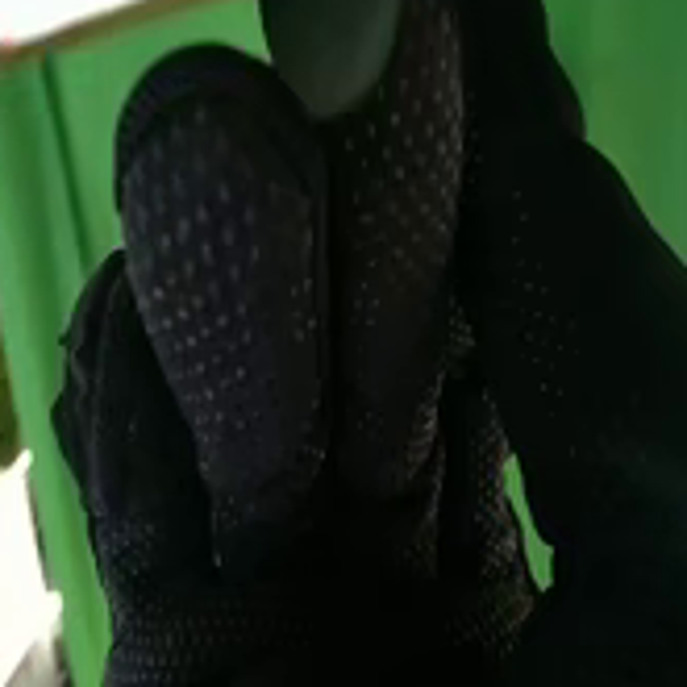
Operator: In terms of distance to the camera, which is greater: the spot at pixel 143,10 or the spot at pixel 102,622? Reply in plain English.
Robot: Between the spot at pixel 143,10 and the spot at pixel 102,622, the one lying at greater depth is the spot at pixel 102,622.
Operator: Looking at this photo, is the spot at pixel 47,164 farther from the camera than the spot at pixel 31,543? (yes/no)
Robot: no
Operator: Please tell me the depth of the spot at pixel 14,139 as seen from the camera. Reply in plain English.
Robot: The spot at pixel 14,139 sits 1.2 meters from the camera.
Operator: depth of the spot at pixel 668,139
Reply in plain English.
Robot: Seen from the camera, the spot at pixel 668,139 lies at a depth of 1.2 meters.
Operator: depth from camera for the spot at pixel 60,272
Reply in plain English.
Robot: The spot at pixel 60,272 has a depth from the camera of 1.3 meters.
